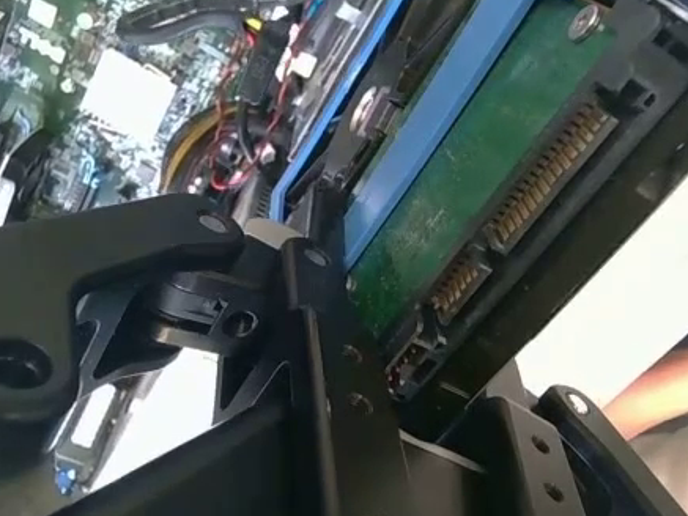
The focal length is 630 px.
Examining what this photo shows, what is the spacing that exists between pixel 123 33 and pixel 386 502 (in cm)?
18.5

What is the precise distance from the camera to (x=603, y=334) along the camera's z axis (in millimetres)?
490

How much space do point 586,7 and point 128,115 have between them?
0.327 meters

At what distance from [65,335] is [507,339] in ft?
0.220

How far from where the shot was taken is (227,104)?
0.320m

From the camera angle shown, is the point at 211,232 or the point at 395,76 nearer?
the point at 211,232

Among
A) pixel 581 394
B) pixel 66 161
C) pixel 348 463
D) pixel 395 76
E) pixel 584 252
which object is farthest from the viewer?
pixel 66 161

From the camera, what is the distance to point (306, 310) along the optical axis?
96 mm

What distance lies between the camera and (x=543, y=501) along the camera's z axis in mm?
85

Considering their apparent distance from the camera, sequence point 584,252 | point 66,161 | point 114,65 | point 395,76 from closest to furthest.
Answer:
1. point 584,252
2. point 395,76
3. point 114,65
4. point 66,161

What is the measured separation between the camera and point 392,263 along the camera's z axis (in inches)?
4.78

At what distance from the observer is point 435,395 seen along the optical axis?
4.32 inches

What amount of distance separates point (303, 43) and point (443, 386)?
23.8 cm

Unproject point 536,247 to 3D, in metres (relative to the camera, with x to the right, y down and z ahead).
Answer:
(0.029, -0.002, 0.095)

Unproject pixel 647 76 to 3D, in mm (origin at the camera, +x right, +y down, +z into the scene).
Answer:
(41, -24, 84)

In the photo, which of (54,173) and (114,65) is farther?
(54,173)

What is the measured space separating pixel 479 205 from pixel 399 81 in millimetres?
63

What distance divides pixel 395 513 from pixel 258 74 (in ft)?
0.916

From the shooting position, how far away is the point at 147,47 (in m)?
0.354

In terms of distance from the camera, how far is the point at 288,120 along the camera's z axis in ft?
1.055

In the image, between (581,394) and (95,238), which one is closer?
(95,238)

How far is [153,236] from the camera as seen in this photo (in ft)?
0.315

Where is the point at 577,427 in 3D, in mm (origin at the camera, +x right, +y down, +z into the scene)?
(42, 31, 112)
